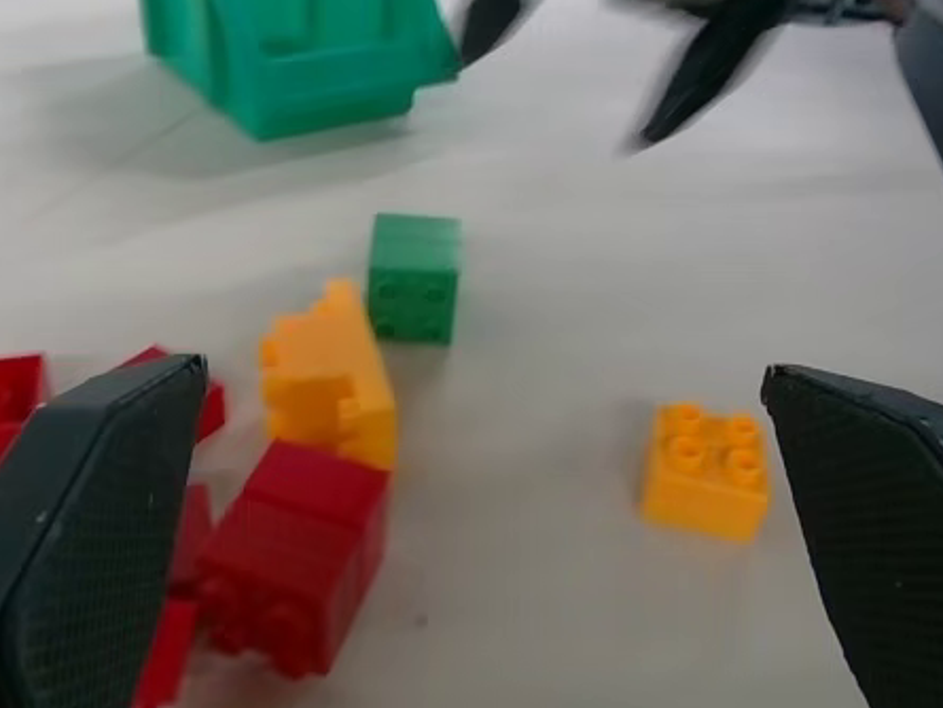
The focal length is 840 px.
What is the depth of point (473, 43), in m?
0.308
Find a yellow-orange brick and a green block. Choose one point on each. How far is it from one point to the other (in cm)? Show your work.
Yellow-orange brick: at (708, 486), depth ≈ 21.6 cm
Green block: at (416, 249), depth ≈ 28.7 cm
Offset in the image plane ≈ 10.3 cm
Depth offset = 28.7 − 21.6 = 7.1 cm
Distance = √(offset in the image plane² + depth offset²) = √(10.3² + 7.1²) = 12.5 cm
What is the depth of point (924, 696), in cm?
7.1
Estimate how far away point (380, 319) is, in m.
0.285
